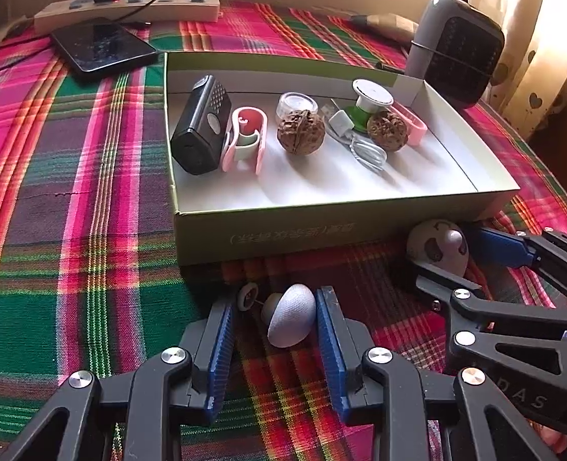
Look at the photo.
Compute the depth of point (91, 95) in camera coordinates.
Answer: 0.19 metres
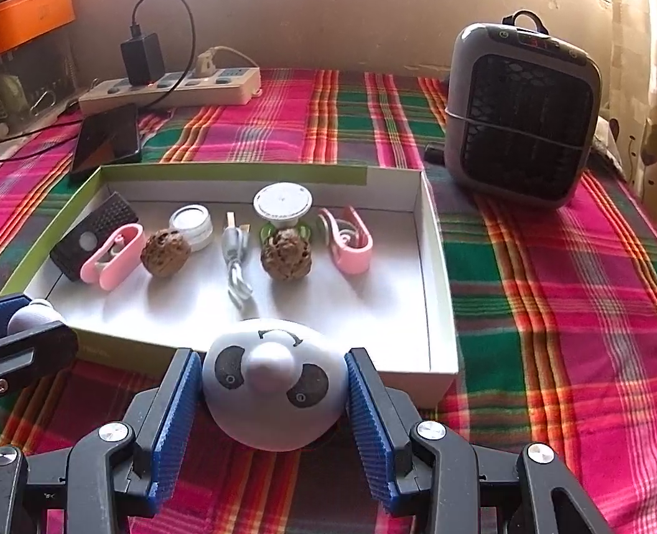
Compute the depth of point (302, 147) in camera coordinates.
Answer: 0.33 metres
